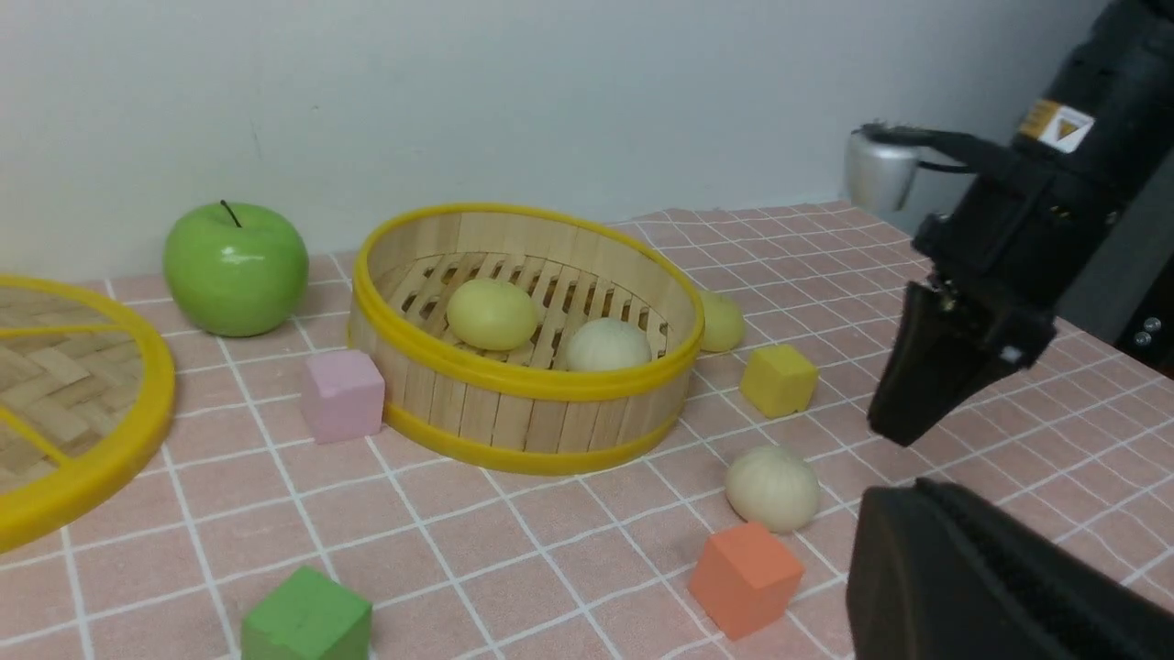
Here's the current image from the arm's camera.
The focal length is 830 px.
Width-wise, the steamer basket near x=515, y=415 comes in at 20 cm.
The width of the yellow cube is 5 cm.
From the viewpoint of this photo, the steamer basket near x=515, y=415 is 44 cm away.
Relative to the camera, the yellow cube sits at a depth of 55 cm.
